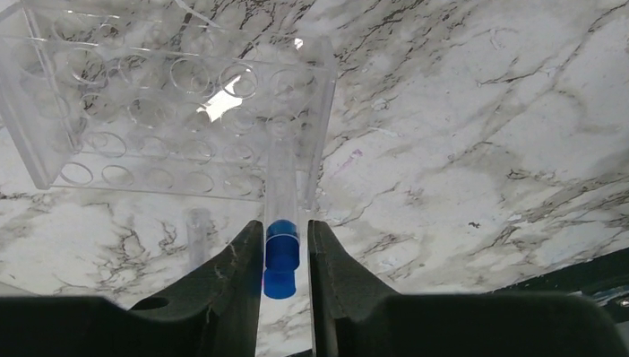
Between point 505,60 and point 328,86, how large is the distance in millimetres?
84

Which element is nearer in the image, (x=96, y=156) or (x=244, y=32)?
(x=244, y=32)

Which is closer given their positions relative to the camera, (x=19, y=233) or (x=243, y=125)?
(x=243, y=125)

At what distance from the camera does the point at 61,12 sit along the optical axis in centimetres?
16.1

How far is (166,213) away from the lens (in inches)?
9.73

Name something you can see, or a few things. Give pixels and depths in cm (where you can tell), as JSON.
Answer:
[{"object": "clear plastic tube rack", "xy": [103, 93]}, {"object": "blue stopper", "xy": [280, 246], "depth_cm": 14.0}]

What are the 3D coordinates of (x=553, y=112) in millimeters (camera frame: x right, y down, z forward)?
(125, -35, 204)

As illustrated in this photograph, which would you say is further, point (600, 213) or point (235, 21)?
point (600, 213)

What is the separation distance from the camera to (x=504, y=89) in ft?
0.635

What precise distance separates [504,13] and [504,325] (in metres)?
0.172

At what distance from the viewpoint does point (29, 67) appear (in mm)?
176

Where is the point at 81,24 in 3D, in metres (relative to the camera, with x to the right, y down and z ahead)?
(-0.101, -0.066, 0.164)

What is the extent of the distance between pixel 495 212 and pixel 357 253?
0.097 meters

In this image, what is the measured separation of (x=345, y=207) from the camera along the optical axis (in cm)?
24.9

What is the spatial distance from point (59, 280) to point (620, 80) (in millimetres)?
386

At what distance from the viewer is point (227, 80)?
0.185 metres

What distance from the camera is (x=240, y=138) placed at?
0.209 metres

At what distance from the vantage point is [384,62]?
18.2 centimetres
